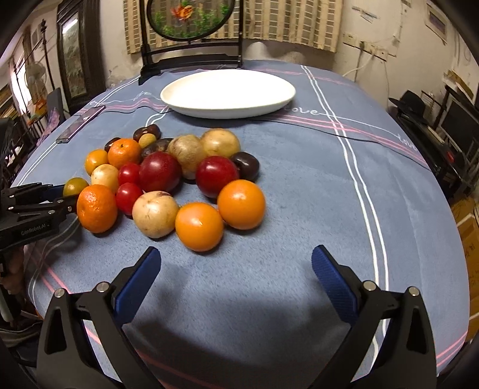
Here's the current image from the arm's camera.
Compare the white plate with the smooth orange fruit at (242, 203): which one is closer to the camera?
the smooth orange fruit
How broad is the smooth orange fruit at (242, 203), in m?
0.035 m
Determine the distance from the round orange at (97, 211) to the smooth orange fruit at (242, 203). Answer in m.
0.123 m
The round orange at (97, 211) — depth, in m?
0.124 m
